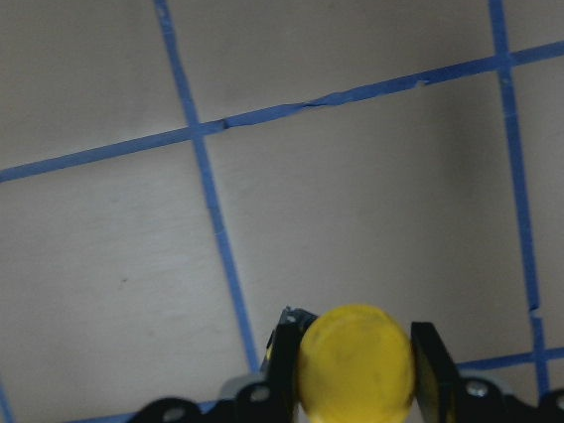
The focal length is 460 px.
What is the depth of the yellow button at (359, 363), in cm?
14.1
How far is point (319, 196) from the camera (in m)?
0.37
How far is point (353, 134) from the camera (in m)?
0.36
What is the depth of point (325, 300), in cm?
38.7
